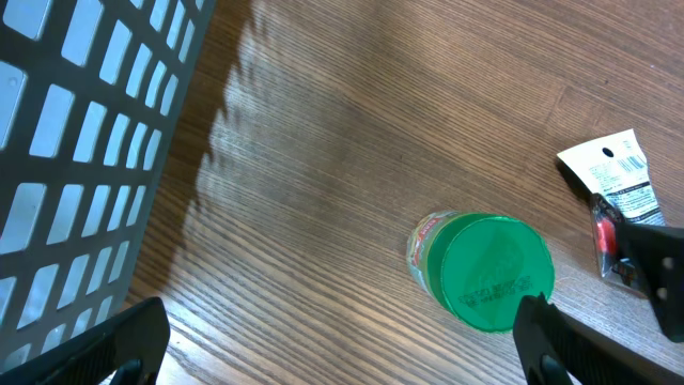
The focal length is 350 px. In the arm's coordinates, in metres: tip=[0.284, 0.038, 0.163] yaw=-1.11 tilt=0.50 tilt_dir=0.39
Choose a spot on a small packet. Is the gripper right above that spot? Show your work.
Small packet: pixel (606, 162)
Spot straight below the gripper: (332, 247)
Offset right in the image ≈ 0.213 m
Offset up in the image ≈ 0.069 m
Image right, in the arm's axes = (cos(yaw), sin(yaw)) = (cos(-1.11), sin(-1.11)) = (0.445, -0.896)
Image up, in the arm's axes = (-sin(yaw), cos(yaw)) = (0.896, 0.445)
Move = offset right · image right + offset up · image up = 0.213 · (0.445, -0.896) + 0.069 · (0.896, 0.445) = (0.157, -0.160) m
New position = tip + move = (0.284, 0.038) + (0.157, -0.160) = (0.441, -0.122) m
Distance to move = √(0.157² + (-0.160)²) = 0.224 m
Lined up (within 0.02 m)? 0.224 ≥ 0.02, so no
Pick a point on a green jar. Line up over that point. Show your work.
Green jar: pixel (478, 258)
Spot straight below the gripper: (332, 247)
Offset right in the image ≈ 0.080 m
Offset up in the image ≈ 0.003 m
Image right, in the arm's axes = (cos(yaw), sin(yaw)) = (cos(-1.11), sin(-1.11)) = (0.445, -0.896)
Image up, in the arm's axes = (-sin(yaw), cos(yaw)) = (0.896, 0.445)
Move = offset right · image right + offset up · image up = 0.080 · (0.445, -0.896) + 0.003 · (0.896, 0.445) = (0.038, -0.070) m
New position = tip + move = (0.284, 0.038) + (0.038, -0.070) = (0.322, -0.032) m
Distance to move = √(0.038² + (-0.070)²) = 0.080 m
Lined up before moving (within 0.02 m)? 0.080 ≥ 0.02, so no
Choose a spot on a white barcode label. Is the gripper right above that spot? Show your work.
White barcode label: pixel (631, 164)
Spot straight below the gripper: (332, 247)
Offset right in the image ≈ 0.233 m
Offset up in the image ≈ 0.067 m
Image right, in the arm's axes = (cos(yaw), sin(yaw)) = (cos(-1.11), sin(-1.11)) = (0.445, -0.896)
Image up, in the arm's axes = (-sin(yaw), cos(yaw)) = (0.896, 0.445)
Move = offset right · image right + offset up · image up = 0.233 · (0.445, -0.896) + 0.067 · (0.896, 0.445) = (0.164, -0.179) m
New position = tip + move = (0.284, 0.038) + (0.164, -0.179) = (0.448, -0.141) m
Distance to move = √(0.164² + (-0.179)²) = 0.243 m
Lined up (within 0.02 m)? 0.243 ≥ 0.02, so no
